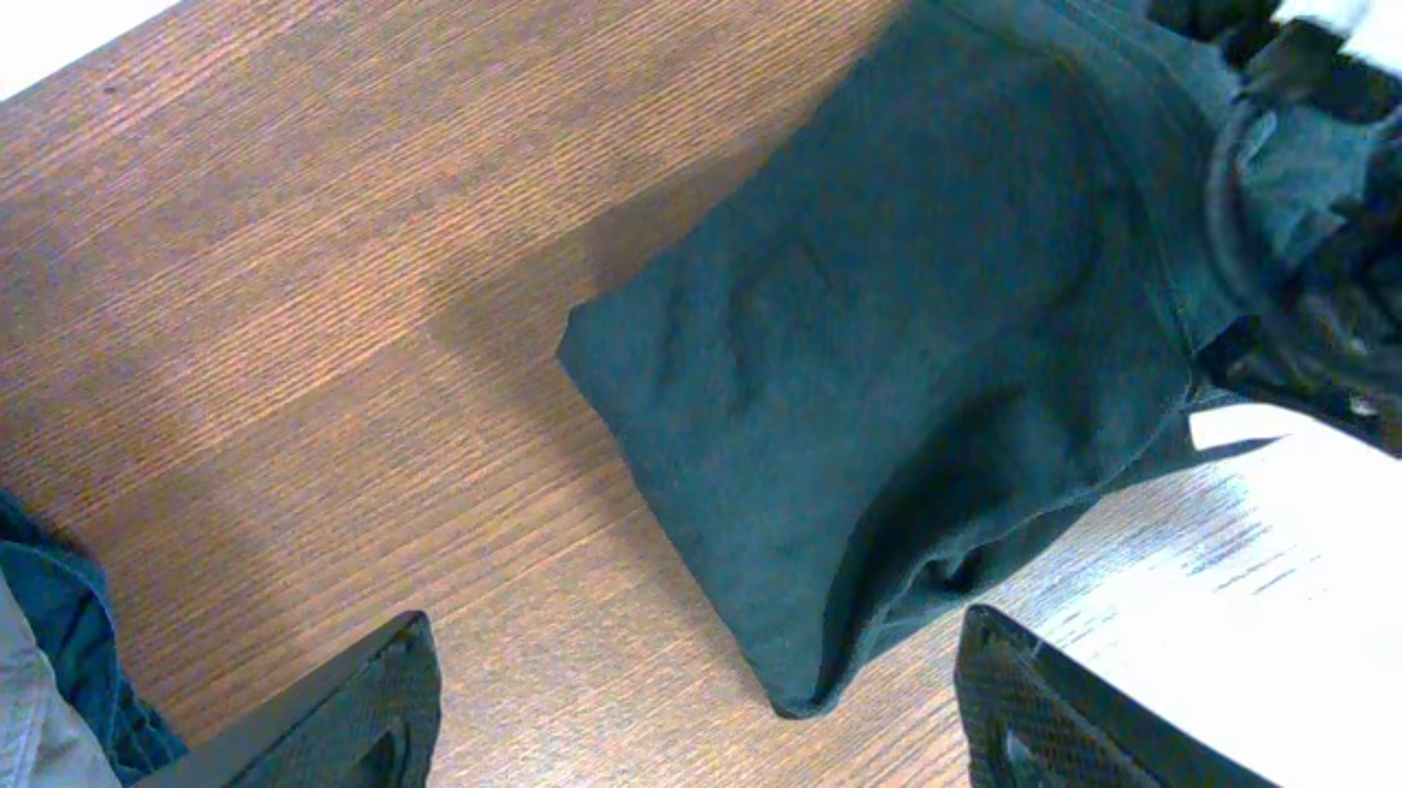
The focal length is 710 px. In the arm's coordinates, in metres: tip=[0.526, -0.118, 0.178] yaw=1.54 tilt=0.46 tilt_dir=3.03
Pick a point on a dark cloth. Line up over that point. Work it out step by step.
Dark cloth: pixel (55, 581)
Going straight down, the gripper lands at: (681, 493)
Error right in the picture ≈ -0.221 m
Error up in the picture ≈ -0.035 m
Picture right, in the arm's axes = (cos(yaw), sin(yaw)) = (cos(1.54), sin(1.54)) = (0.031, 1.000)
Picture up, in the arm's axes = (-sin(yaw), cos(yaw)) = (-1.000, 0.031)
Move = error right × picture right + error up × picture up = -0.221 × (0.031, 1.000) + (-0.035) × (-1.000, 0.031) = (0.028, -0.222) m
Target = tip + move = (0.526, -0.118) + (0.028, -0.222) = (0.554, -0.340) m
Length of the move = √(0.028² + (-0.222)²) = 0.224 m
Lined up already (within 0.02 m)? 0.224 ≥ 0.02, so no
